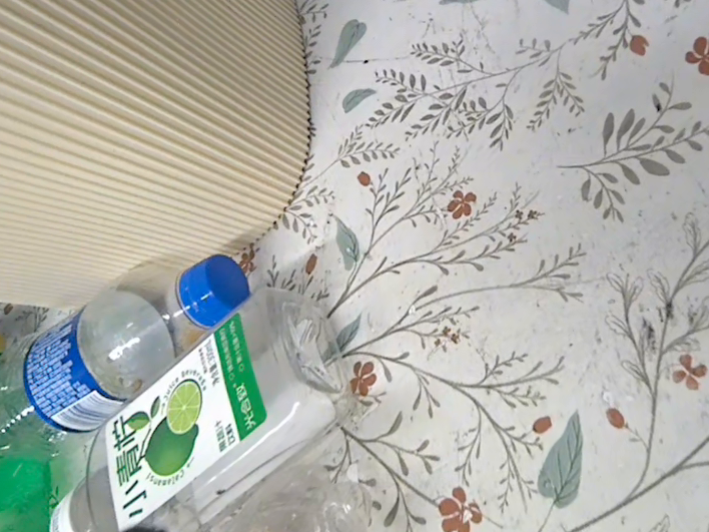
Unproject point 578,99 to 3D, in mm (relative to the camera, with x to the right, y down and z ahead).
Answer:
(103, -71, 290)

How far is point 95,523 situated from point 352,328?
14.0 cm

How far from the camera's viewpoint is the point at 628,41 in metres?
0.280

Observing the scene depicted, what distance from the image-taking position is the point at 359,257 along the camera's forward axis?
35.2 centimetres

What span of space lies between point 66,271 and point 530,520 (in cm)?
25.7

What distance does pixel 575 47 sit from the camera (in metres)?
0.297

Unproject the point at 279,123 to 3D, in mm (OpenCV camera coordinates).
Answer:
(-37, -73, 372)

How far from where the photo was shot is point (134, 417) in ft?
1.186

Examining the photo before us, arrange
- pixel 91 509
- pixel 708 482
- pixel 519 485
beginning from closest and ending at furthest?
1. pixel 708 482
2. pixel 519 485
3. pixel 91 509

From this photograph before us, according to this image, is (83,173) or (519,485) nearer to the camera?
(519,485)

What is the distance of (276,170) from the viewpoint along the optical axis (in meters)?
0.373

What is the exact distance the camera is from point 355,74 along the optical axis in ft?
1.260

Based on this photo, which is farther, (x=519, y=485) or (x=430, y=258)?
(x=430, y=258)

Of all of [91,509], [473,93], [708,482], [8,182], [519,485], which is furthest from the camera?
[91,509]

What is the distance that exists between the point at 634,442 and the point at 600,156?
0.111 meters

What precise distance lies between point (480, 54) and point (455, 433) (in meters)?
0.172

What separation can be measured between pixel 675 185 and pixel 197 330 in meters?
0.237

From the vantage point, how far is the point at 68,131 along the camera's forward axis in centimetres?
29.7

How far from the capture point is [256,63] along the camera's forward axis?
36.7 cm

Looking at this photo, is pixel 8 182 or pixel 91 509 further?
pixel 91 509

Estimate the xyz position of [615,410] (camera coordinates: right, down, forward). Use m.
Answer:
(0.102, 0.052, 0.253)

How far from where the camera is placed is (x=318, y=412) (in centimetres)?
31.4

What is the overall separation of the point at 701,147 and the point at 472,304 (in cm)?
11.9
